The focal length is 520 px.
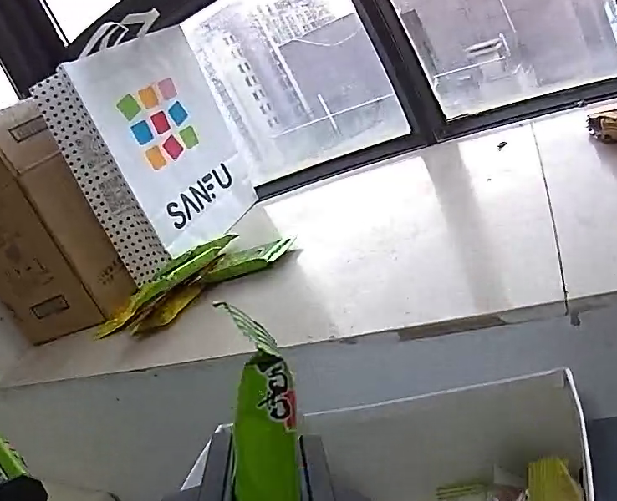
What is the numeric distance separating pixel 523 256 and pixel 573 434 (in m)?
0.17

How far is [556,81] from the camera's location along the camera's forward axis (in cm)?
77.9

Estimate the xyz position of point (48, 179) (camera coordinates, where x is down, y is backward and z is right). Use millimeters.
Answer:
(-123, -735, -404)

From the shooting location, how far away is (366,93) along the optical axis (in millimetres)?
913

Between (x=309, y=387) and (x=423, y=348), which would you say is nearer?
(x=423, y=348)

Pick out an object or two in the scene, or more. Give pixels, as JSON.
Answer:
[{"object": "white box", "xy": [570, 410]}]

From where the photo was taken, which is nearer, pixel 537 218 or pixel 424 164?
pixel 537 218

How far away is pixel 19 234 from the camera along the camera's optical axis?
29.00 inches

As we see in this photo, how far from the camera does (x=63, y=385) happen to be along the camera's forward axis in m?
0.66

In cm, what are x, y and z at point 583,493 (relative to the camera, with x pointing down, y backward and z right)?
(11.9, -21.7, 14.6)

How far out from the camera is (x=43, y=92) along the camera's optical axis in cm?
70.9

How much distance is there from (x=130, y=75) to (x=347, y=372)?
62.8cm

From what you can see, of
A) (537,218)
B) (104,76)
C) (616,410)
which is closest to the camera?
(616,410)

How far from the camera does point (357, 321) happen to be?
1.493 ft

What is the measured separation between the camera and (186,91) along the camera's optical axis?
914 millimetres

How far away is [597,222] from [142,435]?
604mm

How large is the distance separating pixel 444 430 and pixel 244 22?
0.83 meters

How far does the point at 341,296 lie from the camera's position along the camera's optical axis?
0.51 meters
